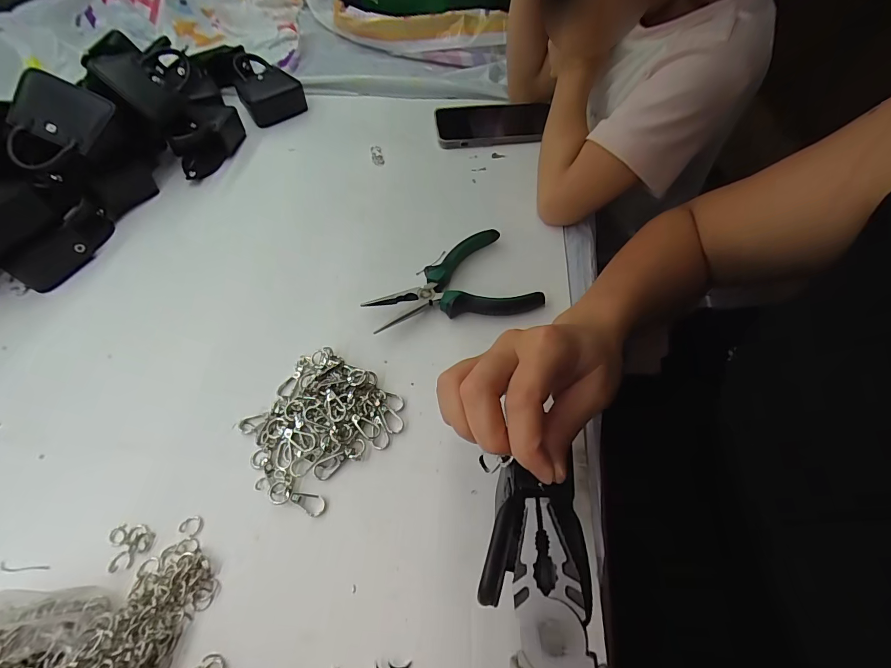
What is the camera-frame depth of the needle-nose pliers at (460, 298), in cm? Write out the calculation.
Edges: (362, 305), (545, 298)
Real size parallel to the image plane: about 16.9 cm
Apparent size = sqrt((545 - 362)^2 + (305 - 298)^2) = 183 px
Focal length: about 390 px
Depth = focal length * real size / apparent size = 390 * 16.9 / 183 = 36.0 cm
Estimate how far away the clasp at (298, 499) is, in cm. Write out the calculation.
Edges: (269, 489), (326, 509)
Real size parallel to the image plane: about 4.2 cm
Apparent size = sqrt((326 - 269)^2 + (509 - 489)^2) = 60 px
Depth = focal length * real size / apparent size = 390 * 4.2 / 60 = 27.3 cm
